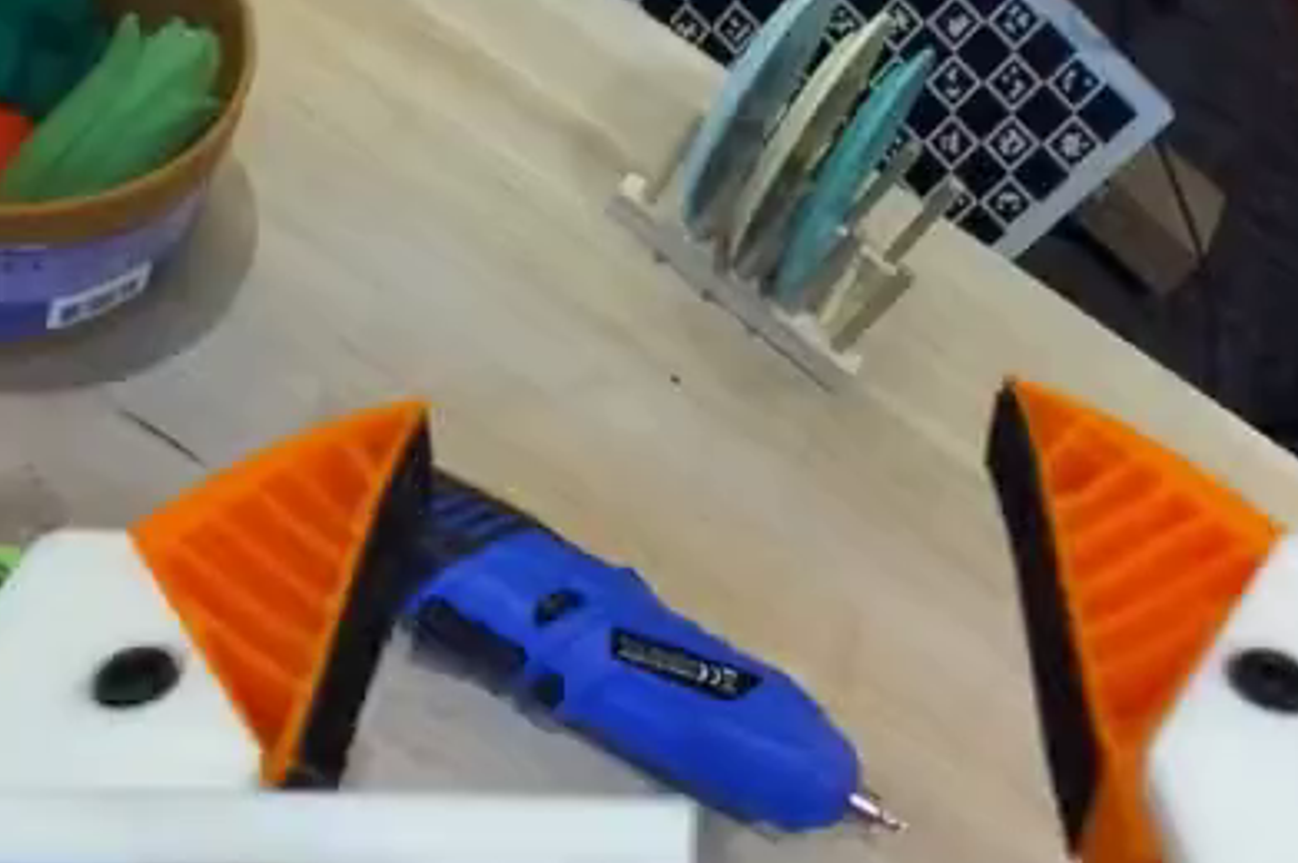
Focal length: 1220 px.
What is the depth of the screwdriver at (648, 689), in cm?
37.4
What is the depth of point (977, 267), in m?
0.60
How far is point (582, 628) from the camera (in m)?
0.37
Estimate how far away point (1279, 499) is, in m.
0.61
